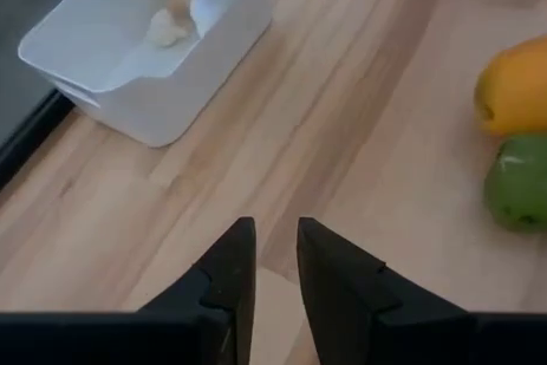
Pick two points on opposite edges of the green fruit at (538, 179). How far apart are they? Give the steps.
Real size ≈ 5.0 cm
Edge pixels: (538, 135), (538, 230)
Size in the image = 230 - 135 = 95 px
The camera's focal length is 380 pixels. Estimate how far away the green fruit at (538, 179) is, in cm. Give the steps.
Depth = focal length × real size / size in the image = 380 × 5.0 / 95 = 20.0 cm
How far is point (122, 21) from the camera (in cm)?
37.1
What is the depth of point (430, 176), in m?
0.25
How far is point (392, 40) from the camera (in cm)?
31.2
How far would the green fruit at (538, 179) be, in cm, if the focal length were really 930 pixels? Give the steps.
Depth = focal length × real size / size in the image = 930 × 5.0 / 95 = 48.9 cm
